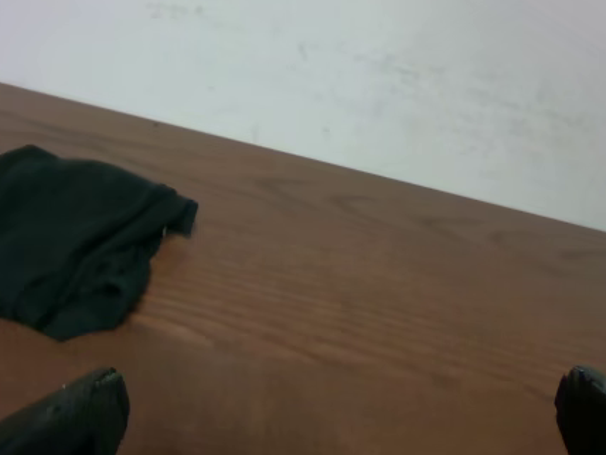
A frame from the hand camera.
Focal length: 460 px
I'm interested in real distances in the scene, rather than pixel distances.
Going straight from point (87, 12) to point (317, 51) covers 26 centimetres.
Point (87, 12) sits 53 centimetres from the camera.
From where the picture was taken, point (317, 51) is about 54 centimetres away.
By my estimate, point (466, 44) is 53 centimetres from the camera.
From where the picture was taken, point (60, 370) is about 27 centimetres away.
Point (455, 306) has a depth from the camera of 41 centimetres.
